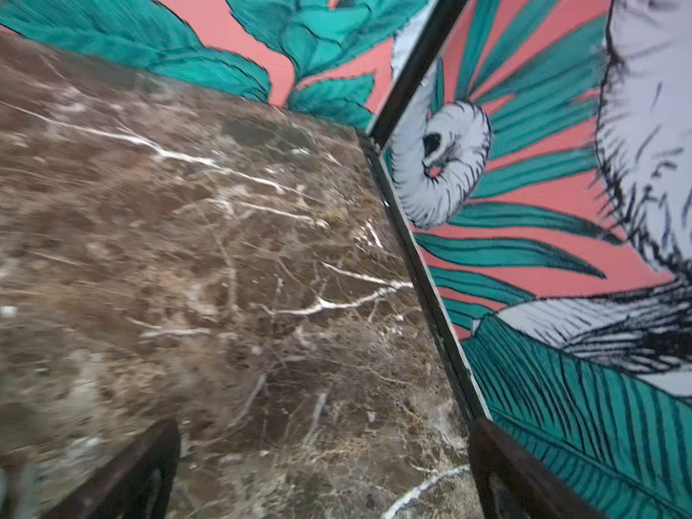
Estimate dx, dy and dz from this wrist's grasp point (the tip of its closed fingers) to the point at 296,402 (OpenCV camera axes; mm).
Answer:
(-31, 54, 136)

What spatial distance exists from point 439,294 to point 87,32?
572mm

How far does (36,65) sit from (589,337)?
24.50 inches

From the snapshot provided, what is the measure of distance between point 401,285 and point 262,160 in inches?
8.96

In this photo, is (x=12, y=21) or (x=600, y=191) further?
(x=12, y=21)

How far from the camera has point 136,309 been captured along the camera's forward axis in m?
0.213

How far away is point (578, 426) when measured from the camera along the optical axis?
0.283 m

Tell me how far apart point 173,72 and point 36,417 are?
1.424ft

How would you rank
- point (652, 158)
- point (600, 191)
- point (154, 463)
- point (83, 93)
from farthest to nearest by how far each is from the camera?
1. point (83, 93)
2. point (600, 191)
3. point (652, 158)
4. point (154, 463)

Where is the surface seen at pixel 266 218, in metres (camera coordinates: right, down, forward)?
(-0.090, -0.042, 0.319)

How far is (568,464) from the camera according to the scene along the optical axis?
0.289 m

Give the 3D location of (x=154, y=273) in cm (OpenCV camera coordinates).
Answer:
(-16.4, 1.1, 23.4)

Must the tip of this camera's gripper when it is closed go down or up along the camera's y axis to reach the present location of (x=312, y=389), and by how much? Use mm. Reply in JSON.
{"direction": "down", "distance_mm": 49}

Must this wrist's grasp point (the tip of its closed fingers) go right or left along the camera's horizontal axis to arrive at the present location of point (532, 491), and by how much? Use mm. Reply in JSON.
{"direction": "right", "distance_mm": 50}

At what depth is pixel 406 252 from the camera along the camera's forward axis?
1.315 ft

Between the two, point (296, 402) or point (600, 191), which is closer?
point (296, 402)

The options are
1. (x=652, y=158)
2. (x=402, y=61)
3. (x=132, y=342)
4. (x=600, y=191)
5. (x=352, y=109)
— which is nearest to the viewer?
(x=132, y=342)

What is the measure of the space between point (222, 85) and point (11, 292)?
380 mm

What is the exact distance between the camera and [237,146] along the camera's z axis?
0.364 metres

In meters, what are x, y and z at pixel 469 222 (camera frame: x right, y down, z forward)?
(0.160, -0.044, 0.403)

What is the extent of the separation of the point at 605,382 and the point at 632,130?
0.201m

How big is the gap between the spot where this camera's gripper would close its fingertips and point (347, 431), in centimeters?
16.1

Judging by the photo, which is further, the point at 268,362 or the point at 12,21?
the point at 12,21

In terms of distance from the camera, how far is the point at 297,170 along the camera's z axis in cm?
38.8

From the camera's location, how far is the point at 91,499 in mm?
55

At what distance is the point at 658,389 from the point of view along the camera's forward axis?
242 millimetres

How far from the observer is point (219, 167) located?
33.1cm
